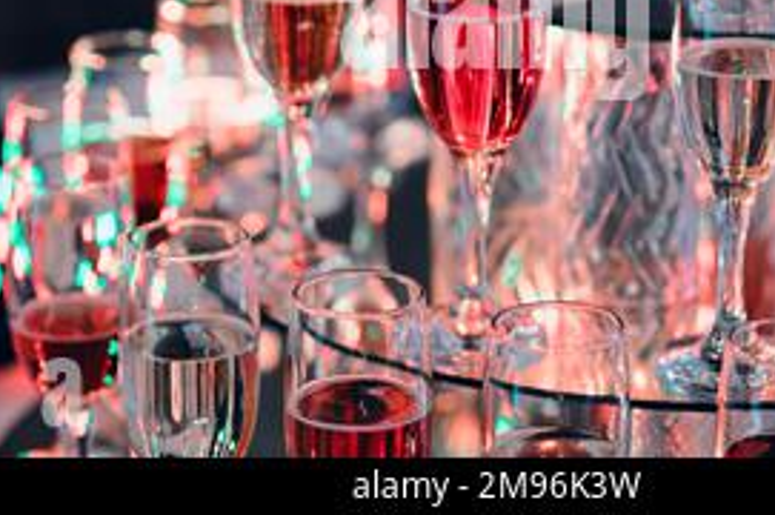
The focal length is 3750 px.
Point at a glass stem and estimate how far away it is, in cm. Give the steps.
Position in the image: (730, 270)
Endpoints: (716, 364), (739, 190)
Apparent size = sqrt((739 - 716)^2 + (364 - 190)^2) = 176 px
Real size: about 7.1 cm
Distance = focal length * real size / apparent size = 3750 * 7.1 / 176 = 151.3 cm
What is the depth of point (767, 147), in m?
1.48
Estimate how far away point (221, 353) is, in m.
1.42
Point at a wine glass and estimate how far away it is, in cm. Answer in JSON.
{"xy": [736, 84], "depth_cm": 145.7}
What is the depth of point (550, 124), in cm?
168.2
